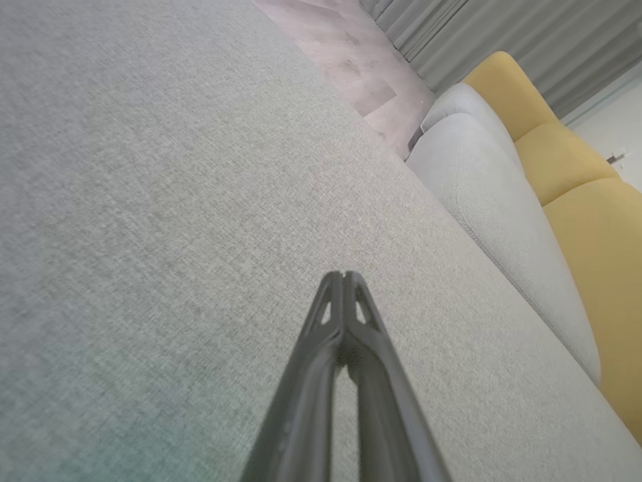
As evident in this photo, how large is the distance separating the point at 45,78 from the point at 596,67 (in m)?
3.91

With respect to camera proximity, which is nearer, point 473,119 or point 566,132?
point 473,119

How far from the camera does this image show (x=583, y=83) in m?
2.81

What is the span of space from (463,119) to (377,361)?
140.1 centimetres

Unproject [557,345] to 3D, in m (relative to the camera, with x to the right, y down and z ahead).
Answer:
(0.301, 0.133, 0.389)

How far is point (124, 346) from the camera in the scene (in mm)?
110

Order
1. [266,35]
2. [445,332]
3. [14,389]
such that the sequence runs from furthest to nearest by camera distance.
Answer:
[266,35]
[445,332]
[14,389]

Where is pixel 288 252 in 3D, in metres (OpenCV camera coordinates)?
(-0.017, 0.006, 0.171)

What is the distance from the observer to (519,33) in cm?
280.4

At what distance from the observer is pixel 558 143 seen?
185.5cm

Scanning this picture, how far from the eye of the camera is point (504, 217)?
0.66 m

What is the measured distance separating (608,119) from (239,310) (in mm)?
3195

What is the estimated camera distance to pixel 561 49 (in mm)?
2751

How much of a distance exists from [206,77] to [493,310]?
0.29m

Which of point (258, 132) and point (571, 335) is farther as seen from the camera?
point (571, 335)

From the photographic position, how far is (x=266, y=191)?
186 millimetres

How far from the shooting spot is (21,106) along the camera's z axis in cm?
13.0

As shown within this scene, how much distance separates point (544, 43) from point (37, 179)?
3.78 meters

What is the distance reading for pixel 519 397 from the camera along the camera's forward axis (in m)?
0.23

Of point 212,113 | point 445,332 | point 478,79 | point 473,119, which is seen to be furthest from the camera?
point 478,79

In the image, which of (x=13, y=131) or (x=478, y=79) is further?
(x=478, y=79)

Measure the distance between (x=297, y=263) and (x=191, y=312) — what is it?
60 millimetres

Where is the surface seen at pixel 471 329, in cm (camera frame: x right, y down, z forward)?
(11.6, 6.8, 24.3)
